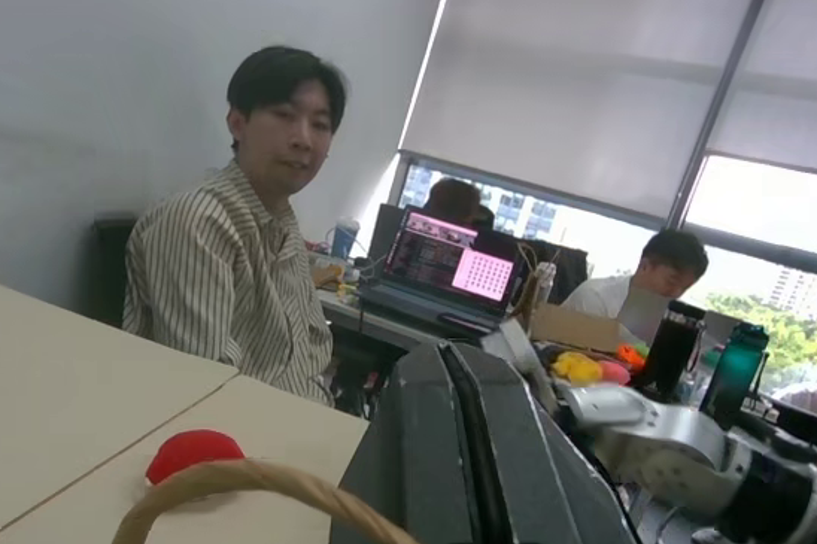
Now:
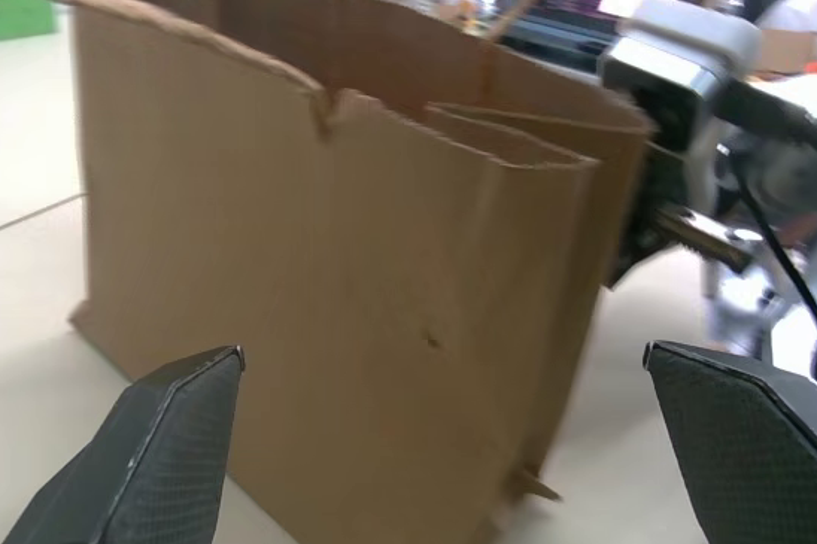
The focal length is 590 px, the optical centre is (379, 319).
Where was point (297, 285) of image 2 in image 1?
out of view
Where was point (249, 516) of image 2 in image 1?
out of view
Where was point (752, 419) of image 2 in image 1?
on the gripper
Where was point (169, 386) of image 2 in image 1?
on the gripper
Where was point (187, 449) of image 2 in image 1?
on the gripper
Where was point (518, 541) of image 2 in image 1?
out of view
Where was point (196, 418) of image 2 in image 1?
on the gripper
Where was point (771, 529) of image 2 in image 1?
on the gripper
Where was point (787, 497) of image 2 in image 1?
on the gripper
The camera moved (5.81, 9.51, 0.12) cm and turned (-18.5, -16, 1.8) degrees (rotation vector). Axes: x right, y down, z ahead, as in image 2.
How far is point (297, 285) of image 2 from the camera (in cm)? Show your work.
In image 1: out of view, so can't triangulate
Estimated depth ≈ 16.1 cm
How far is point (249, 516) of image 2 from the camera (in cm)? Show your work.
In image 1: out of view, so can't triangulate
Estimated depth ≈ 21.6 cm
